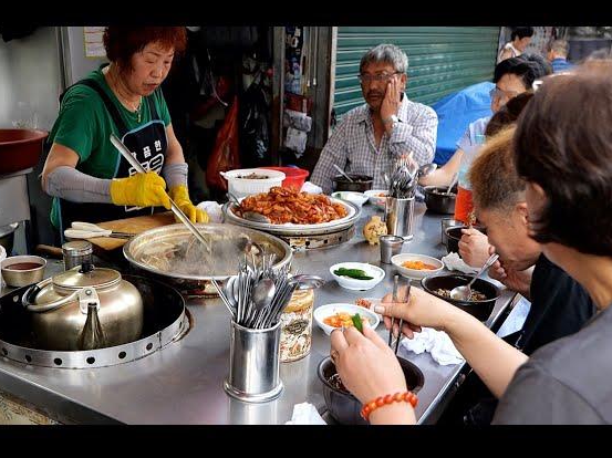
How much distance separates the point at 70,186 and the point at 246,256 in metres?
1.26

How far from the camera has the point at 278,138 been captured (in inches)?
246

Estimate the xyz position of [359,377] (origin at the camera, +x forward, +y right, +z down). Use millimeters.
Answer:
(1463, 130, 364)

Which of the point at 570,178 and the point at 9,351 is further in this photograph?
the point at 9,351

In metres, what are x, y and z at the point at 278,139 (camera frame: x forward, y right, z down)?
(6.26, -0.29, -0.94)

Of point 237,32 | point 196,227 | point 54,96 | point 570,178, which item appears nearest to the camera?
point 570,178

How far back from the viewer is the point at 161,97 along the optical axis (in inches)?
145

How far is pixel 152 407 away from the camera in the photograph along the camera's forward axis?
1553 millimetres

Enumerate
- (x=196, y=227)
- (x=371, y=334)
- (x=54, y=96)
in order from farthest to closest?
(x=54, y=96) → (x=196, y=227) → (x=371, y=334)

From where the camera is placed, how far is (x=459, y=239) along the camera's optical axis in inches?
108

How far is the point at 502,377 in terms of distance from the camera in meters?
1.64

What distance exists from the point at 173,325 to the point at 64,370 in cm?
34

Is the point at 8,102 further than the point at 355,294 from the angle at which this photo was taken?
Yes

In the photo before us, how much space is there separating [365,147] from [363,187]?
678 mm

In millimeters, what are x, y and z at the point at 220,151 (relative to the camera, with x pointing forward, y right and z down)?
(5826, -836, -765)

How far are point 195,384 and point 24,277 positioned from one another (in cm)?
95

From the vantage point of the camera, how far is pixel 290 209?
2862mm

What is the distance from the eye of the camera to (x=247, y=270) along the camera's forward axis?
163 centimetres

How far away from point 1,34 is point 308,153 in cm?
305

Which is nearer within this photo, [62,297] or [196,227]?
[62,297]

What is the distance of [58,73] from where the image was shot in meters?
4.69

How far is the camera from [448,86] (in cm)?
940

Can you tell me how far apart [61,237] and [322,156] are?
2051mm
